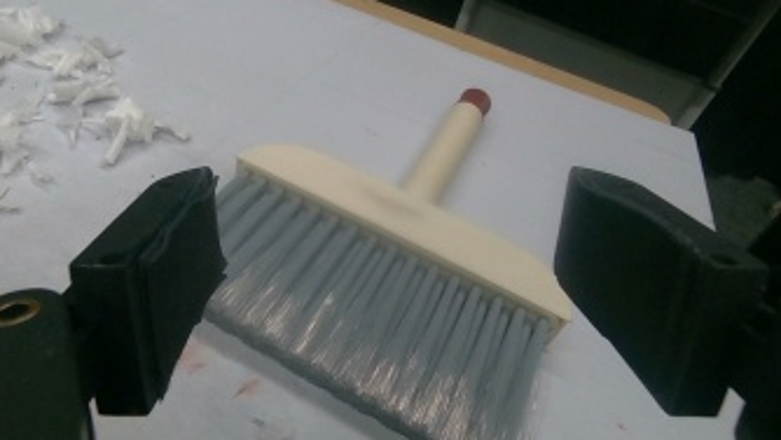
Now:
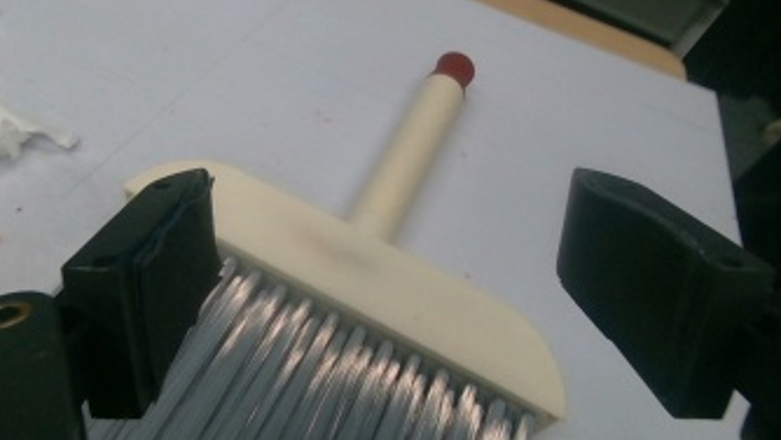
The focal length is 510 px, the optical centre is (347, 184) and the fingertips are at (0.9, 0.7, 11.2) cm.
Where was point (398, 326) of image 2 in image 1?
[443, 255]
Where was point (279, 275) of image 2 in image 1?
[353, 218]
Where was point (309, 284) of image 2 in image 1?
[376, 223]
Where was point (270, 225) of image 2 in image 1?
[344, 186]
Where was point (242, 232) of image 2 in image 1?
[323, 191]
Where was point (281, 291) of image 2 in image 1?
[353, 230]
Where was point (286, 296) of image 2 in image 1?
[357, 234]
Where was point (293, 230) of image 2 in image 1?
[361, 191]
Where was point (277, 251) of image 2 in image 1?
[350, 203]
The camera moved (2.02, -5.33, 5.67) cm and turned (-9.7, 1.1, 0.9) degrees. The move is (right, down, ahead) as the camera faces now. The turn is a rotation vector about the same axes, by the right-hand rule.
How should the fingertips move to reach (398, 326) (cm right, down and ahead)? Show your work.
Match in image 1: (443, 255)
Lens distortion: small
Corrected for the turn = (443, 255) rotated by (9.7, -1.1, -0.9) degrees = (432, 167)
Disparity in y = 167 - 326 = -159 px
Pixels from centre = 167 - 184 = -17 px
Depth = (focal length · move down - pixels from centre · move ahead) / disparity = (510 · (-5.33) - (-17) · 5.67) / (-159) = (-2718.3 - (-96.39)) / (-159) = -2621.91 / (-159) = 16.5 cm
Right of the camera = (x - centre x) · depth / focal length = (398 - 347) · 16.5 / 510 = 1.6 cm
Down from the camera = (y - centre y) · depth / focal length = (326 - 184) · 16.5 / 510 = 4.6 cm
From the fingertips = (right, down, depth) - fingertips = (1.6, 4.6, 16.5) - (0.9, 0.7, 11.2) = (0.7, 3.9, 5.3) cm
If I closed now, would that point be between the fingertips? no
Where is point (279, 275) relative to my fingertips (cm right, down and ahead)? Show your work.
Match in image 1: (353, 218)
Lens distortion: small
Corrected for the turn = (353, 218) rotated by (9.7, -1.1, -0.9) degrees = (343, 131)
Disparity in y = 131 - 275 = -144 px
Pixels from centre = 131 - 184 = -53 px
Depth = (focal length · move down - pixels from centre · move ahead) / disparity = (510 · (-5.33) - (-53) · 5.67) / (-144) = (-2718.3 - (-300.51)) / (-144) = -2417.79 / (-144) = 16.8 cm
Right of the camera = (x - centre x) · depth / focal length = (279 - 347) · 16.8 / 510 = -2.2 cm
Down from the camera = (y - centre y) · depth / focal length = (275 - 184) · 16.8 / 510 = 3.0 cm
From the fingertips = (right, down, depth) - fingertips = (-2.2, 3.0, 16.8) - (0.9, 0.7, 11.2) = (-3.1, 2.3, 5.6) cm
If I closed now, would that point be between the fingertips? no
